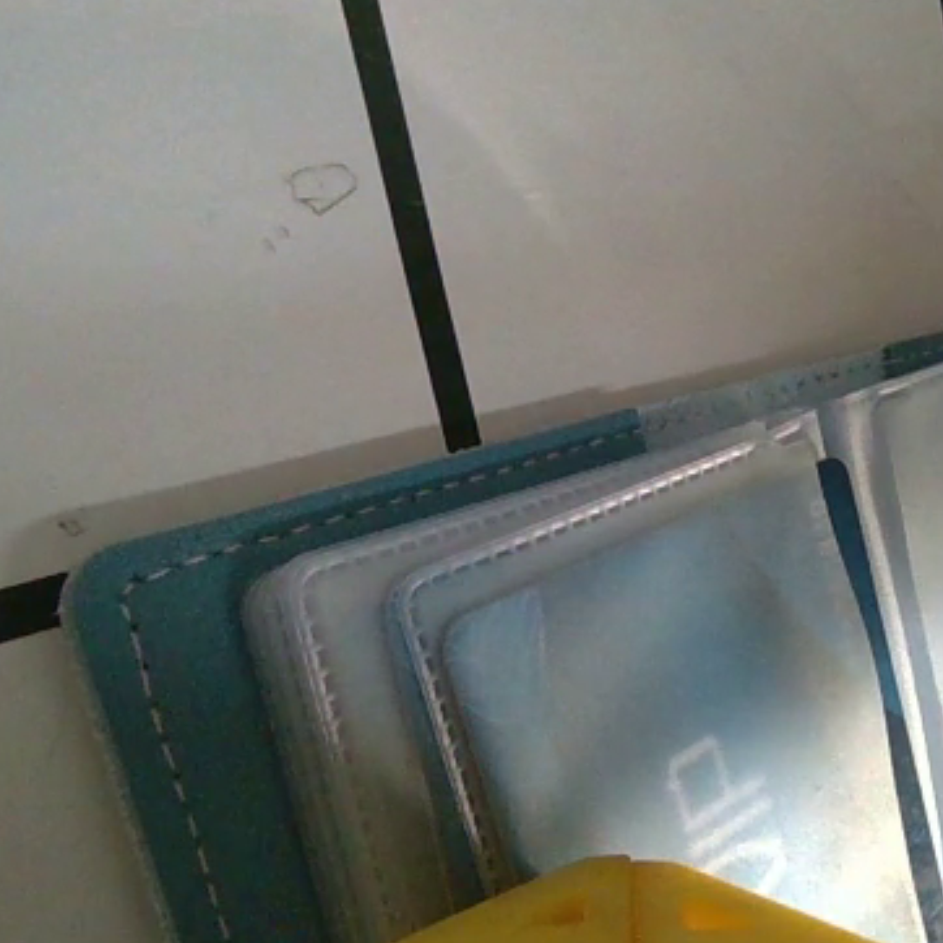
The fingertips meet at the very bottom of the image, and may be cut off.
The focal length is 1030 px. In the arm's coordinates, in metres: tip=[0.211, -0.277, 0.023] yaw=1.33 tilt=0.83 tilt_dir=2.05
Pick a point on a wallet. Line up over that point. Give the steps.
Wallet: at (793, 631)
Going straight down, the gripper lands at: (525, 878)
Gap right in the picture ≈ 0.026 m
Gap up in the picture ≈ 0.025 m
Picture right, in the arm's axes = (cos(yaw), sin(yaw)) = (cos(1.33), sin(1.33)) = (0.238, 0.971)
Picture up, in the arm's axes = (-sin(yaw), cos(yaw)) = (-0.971, 0.238)
Move = gap right * picture right + gap up * picture up = 0.026 * (0.238, 0.971) + 0.025 * (-0.971, 0.238) = (-0.018, 0.031) m
Target = tip + move = (0.211, -0.277) + (-0.018, 0.031) = (0.193, -0.246) m
Distance to move = sqrt((-0.018)^2 + 0.031^2) = 0.036 m
Lined up already (within 0.02 m)? 0.036 >= 0.02, so no
